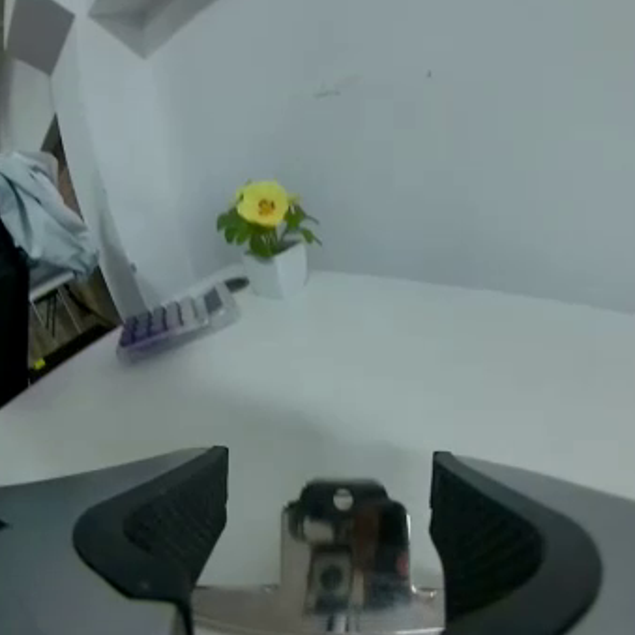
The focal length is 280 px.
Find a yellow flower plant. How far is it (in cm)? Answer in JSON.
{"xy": [265, 218], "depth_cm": 30.0}
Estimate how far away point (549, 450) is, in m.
0.15
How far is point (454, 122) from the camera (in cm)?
35.3
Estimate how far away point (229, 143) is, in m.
0.57
